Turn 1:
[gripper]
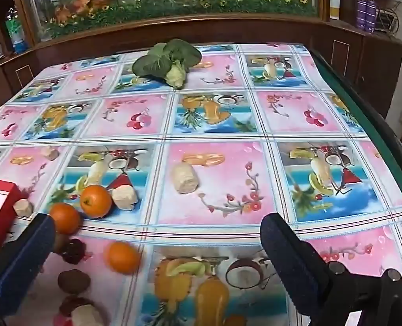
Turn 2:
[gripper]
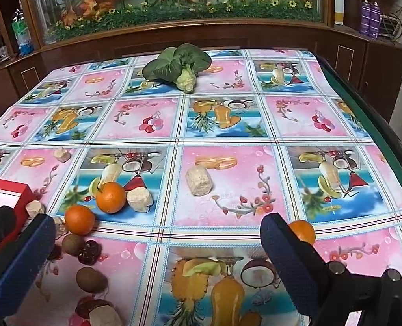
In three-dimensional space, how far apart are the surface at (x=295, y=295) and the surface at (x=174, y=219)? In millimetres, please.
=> About 188 millimetres.
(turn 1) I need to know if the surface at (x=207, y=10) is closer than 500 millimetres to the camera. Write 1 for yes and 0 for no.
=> 0
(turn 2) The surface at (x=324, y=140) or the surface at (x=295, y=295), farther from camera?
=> Farther: the surface at (x=324, y=140)
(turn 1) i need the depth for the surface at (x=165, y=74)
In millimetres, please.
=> The depth is 442 millimetres.
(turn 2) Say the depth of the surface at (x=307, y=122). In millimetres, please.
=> Its depth is about 375 millimetres.
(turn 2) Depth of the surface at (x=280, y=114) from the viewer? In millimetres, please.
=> It's about 394 millimetres away.
